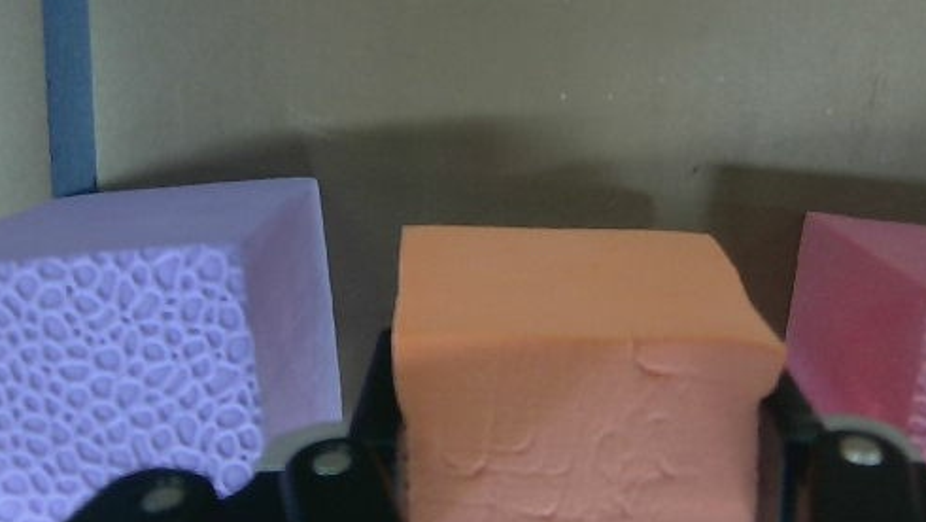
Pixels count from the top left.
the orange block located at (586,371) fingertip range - 0.028 m
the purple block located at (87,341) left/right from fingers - 0.076 m to the left
